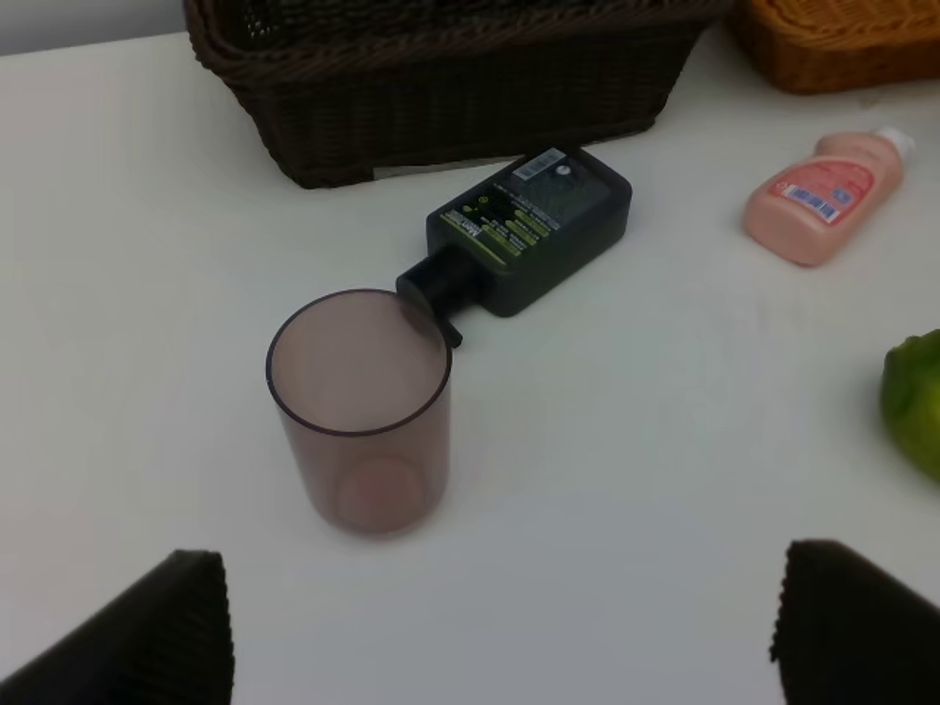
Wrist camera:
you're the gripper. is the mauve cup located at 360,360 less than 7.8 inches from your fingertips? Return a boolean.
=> false
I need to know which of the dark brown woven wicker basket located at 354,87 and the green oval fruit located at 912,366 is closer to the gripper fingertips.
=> green oval fruit
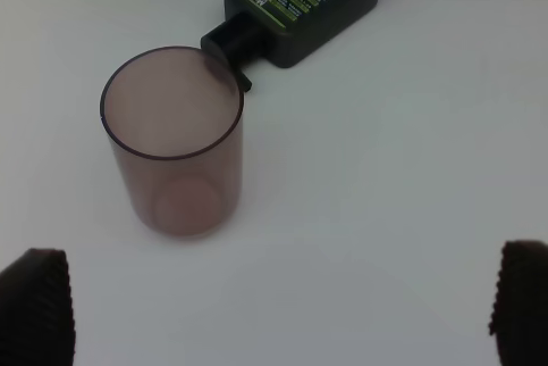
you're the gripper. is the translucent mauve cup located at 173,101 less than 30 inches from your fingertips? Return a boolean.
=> true
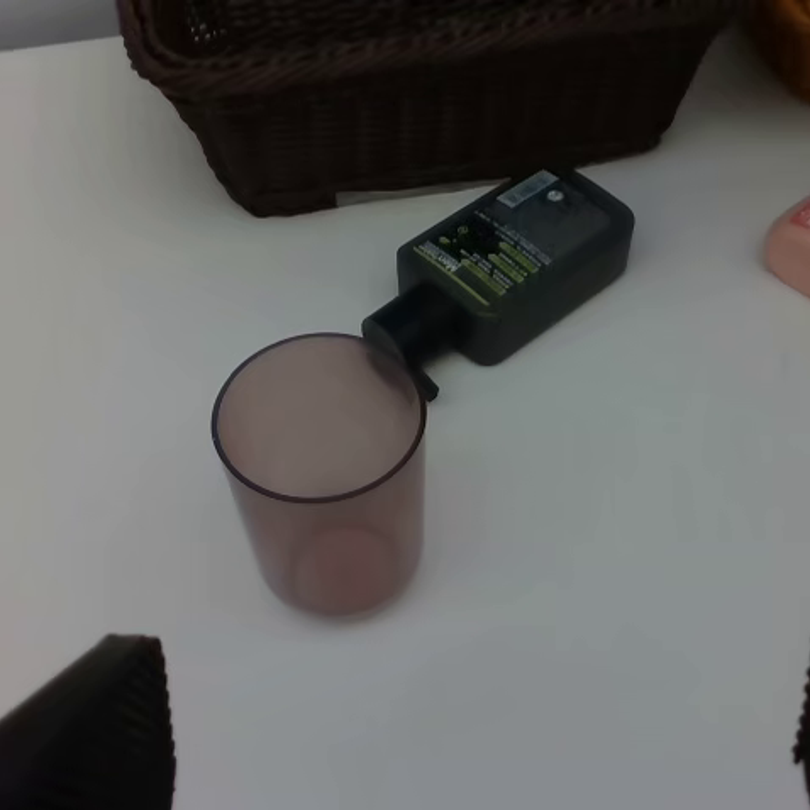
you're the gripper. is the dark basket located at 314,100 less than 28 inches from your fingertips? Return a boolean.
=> true
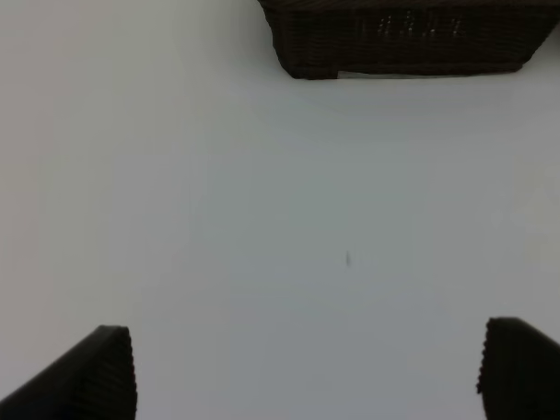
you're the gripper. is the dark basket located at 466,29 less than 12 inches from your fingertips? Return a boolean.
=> false
